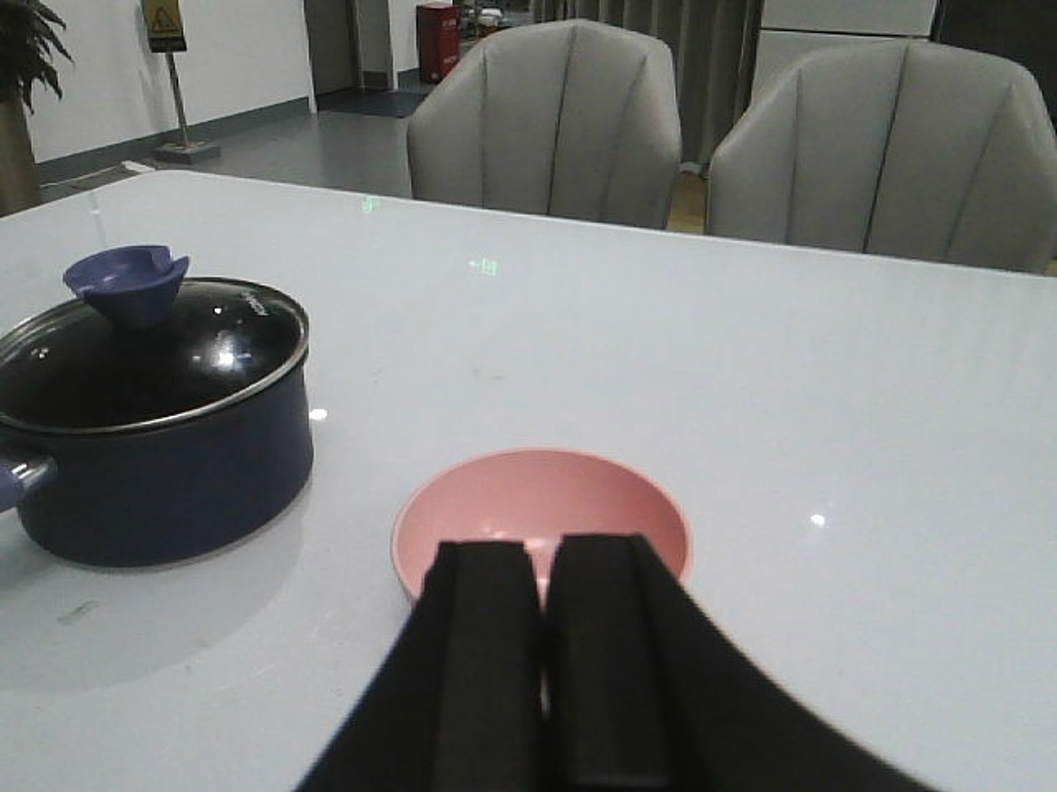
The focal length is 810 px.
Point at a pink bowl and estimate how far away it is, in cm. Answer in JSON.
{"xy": [534, 495], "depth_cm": 42.9}
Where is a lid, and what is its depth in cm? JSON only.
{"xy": [83, 372], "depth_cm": 42.6}
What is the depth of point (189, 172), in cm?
113.2
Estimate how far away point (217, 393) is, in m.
0.418
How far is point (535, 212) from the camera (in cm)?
150.0
